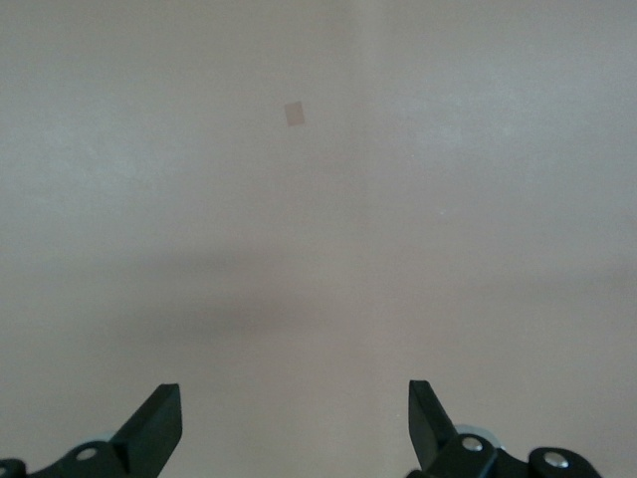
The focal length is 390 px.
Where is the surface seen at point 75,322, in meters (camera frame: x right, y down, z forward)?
(-0.380, 0.122, 0.590)

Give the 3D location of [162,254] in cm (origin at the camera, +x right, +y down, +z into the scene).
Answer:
(-23.4, 1.6, 56.6)

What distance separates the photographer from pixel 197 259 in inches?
22.25

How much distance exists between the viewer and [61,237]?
56.8 cm

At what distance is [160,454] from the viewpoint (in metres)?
0.13

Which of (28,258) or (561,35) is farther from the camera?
(28,258)

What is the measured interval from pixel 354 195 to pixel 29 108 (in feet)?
1.55

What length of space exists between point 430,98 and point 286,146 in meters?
0.20

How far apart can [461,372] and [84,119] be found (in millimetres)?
659

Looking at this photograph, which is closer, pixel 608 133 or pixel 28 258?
pixel 608 133

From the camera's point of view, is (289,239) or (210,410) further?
(210,410)

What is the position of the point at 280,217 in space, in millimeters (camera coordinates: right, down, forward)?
(-59, -37, 549)

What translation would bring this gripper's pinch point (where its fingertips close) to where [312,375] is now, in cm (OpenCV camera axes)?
(-0.4, 14.0, 42.4)

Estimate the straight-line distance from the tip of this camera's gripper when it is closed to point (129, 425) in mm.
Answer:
68

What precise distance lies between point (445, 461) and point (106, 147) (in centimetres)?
59.0

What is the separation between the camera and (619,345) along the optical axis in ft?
1.83

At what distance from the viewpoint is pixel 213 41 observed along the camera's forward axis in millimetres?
512

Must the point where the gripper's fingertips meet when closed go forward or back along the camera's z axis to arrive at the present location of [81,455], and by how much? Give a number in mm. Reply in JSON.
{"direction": "back", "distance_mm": 63}

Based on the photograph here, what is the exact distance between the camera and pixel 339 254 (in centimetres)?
55.5

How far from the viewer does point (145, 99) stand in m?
0.53

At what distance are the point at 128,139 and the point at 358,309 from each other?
407 millimetres

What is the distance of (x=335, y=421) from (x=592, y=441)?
39.4 cm

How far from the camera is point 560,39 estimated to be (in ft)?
1.62

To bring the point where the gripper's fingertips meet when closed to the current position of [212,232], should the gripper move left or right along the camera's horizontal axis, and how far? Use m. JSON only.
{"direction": "left", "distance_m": 0.147}

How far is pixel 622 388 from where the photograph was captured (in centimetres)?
56.9
